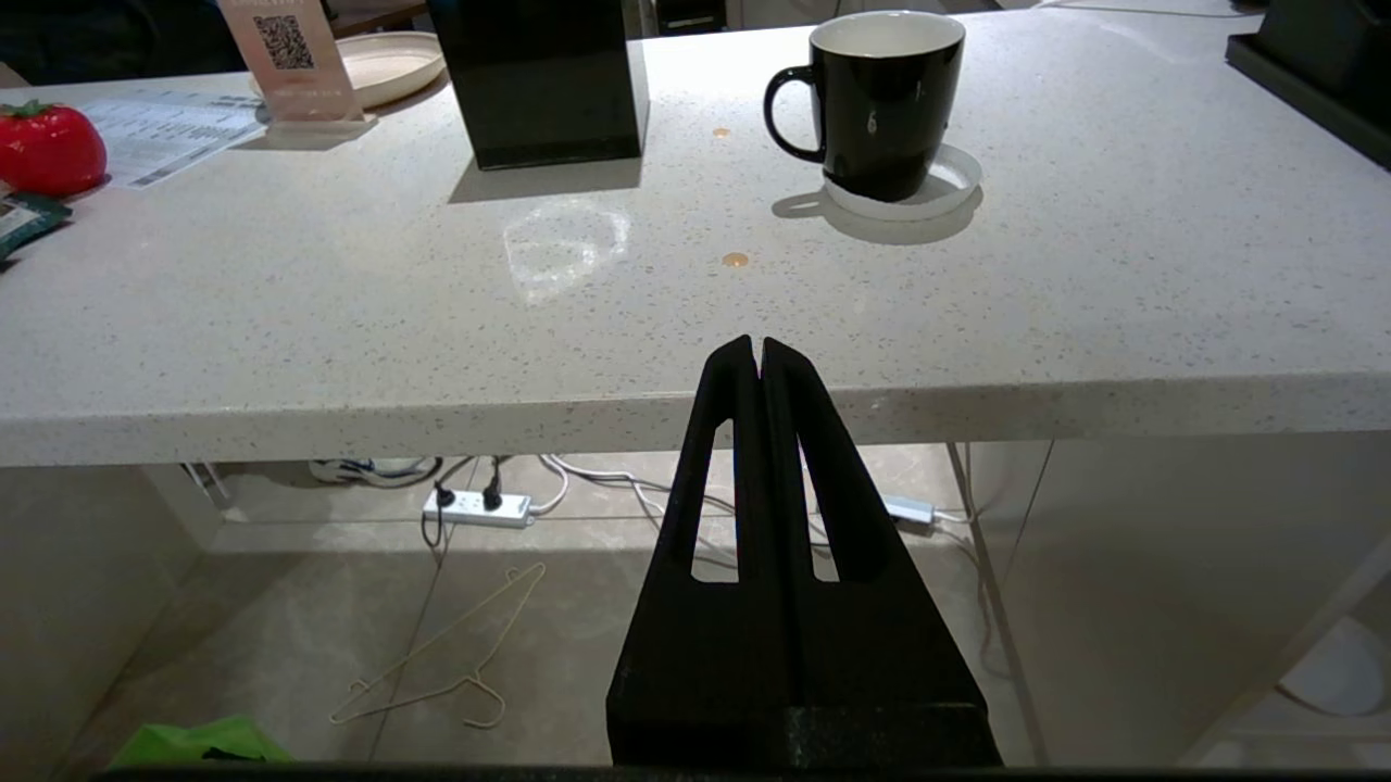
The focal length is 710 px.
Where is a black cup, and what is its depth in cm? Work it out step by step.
Position in the image: (881, 72)
Endpoints: (776, 74), (947, 117)
Size in pixels = sqrt((947 - 776)^2 + (117 - 74)^2) = 176 px
Real size: about 10.7 cm
Distance from the camera = focal length * real size / size in pixels = 710 * 10.7 / 176 = 43.2 cm
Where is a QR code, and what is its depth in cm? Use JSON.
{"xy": [297, 58], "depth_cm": 57.8}
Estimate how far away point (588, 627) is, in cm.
122.6
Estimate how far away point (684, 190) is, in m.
0.49
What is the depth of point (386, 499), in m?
1.45
